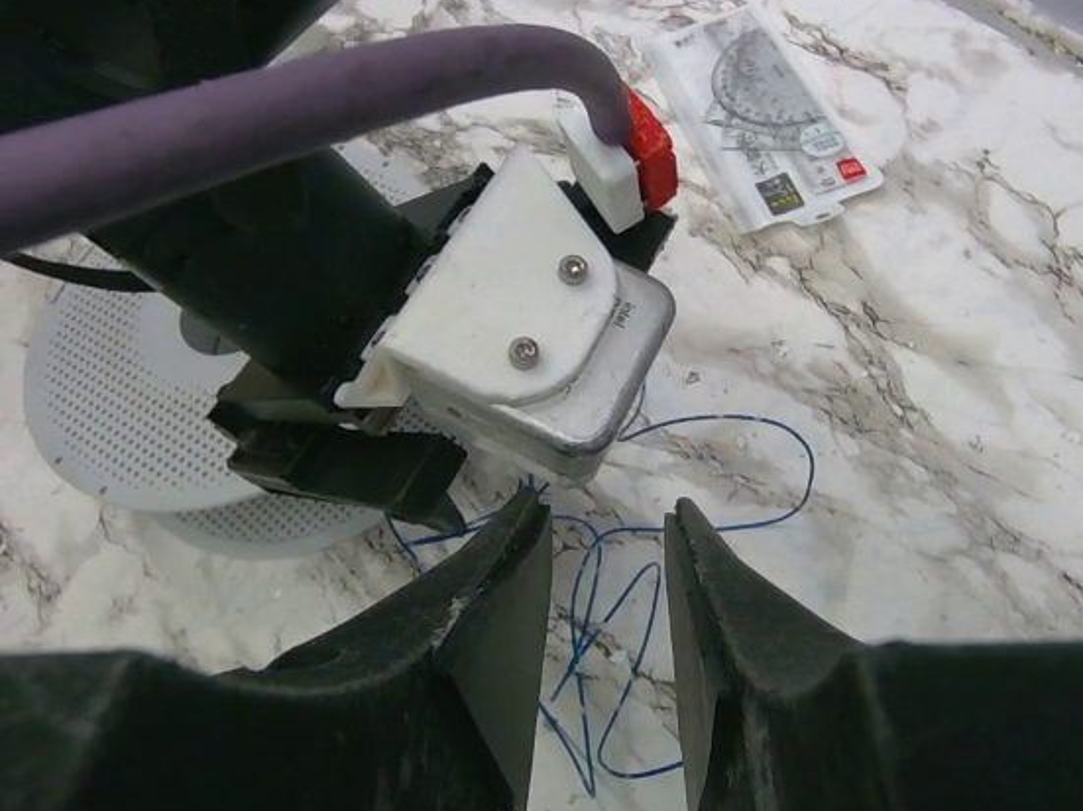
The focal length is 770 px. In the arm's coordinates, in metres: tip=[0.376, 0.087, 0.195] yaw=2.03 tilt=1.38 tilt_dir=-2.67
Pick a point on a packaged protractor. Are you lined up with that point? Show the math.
Packaged protractor: pixel (767, 136)
Going straight down, the gripper lands at: (674, 687)
Gap right in the image: about 0.065 m
Gap up in the image: about 0.294 m
Image right, in the arm's axes = (cos(yaw), sin(yaw)) = (cos(2.03), sin(2.03)) = (-0.443, 0.896)
Image up, in the arm's axes = (-sin(yaw), cos(yaw)) = (-0.896, -0.443)
Move = gap right * image right + gap up * image up = 0.065 * (-0.443, 0.896) + 0.294 * (-0.896, -0.443) = (-0.292, -0.072) m
New position = tip + move = (0.376, 0.087) + (-0.292, -0.072) = (0.084, 0.015) m
Length of the move = sqrt((-0.292)^2 + (-0.072)^2) = 0.301 m
Lined up (within 0.02 m)? 0.301 >= 0.02, so no
